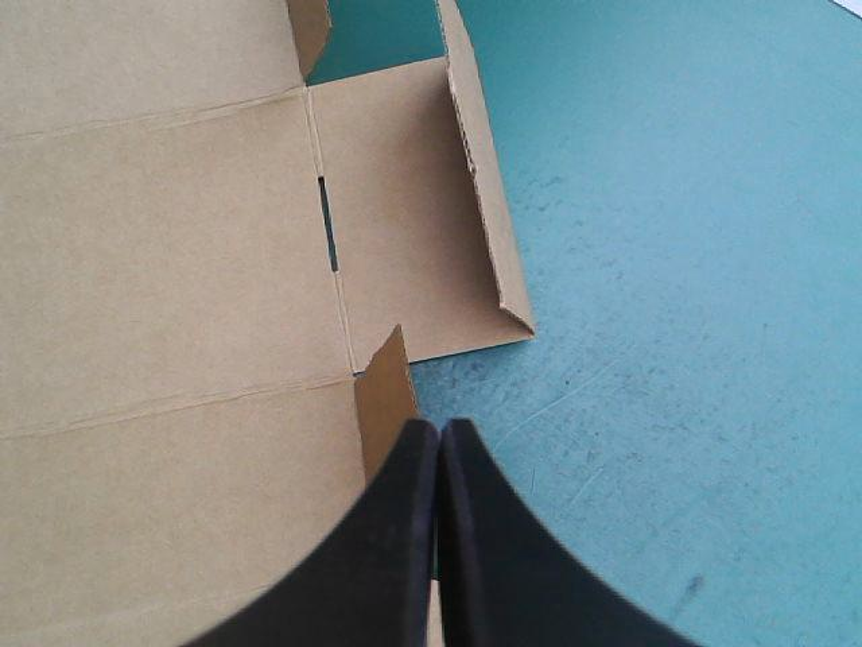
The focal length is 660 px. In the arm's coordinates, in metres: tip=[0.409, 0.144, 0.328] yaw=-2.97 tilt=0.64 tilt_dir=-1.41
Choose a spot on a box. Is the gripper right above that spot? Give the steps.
Box: pixel (163, 229)
Spot straight below the gripper: (425, 476)
Error right in the picture ~ -0.156 m
Error up in the picture ~ 0.138 m
Picture right, in the arm's axes = (cos(yaw), sin(yaw)) = (cos(-2.97), sin(-2.97)) = (-0.985, -0.171)
Picture up, in the arm's axes = (-sin(yaw), cos(yaw)) = (0.171, -0.985)
Move = error right * picture right + error up * picture up = -0.156 * (-0.985, -0.171) + 0.138 * (0.171, -0.985) = (0.177, -0.109) m
Goal = tip + move = (0.409, 0.144) + (0.177, -0.109) = (0.586, 0.035) m
Length of the move = sqrt(0.177**2 + (-0.109)**2) = 0.208 m
Lined up (within 0.02 m)? 0.208 >= 0.02, so no
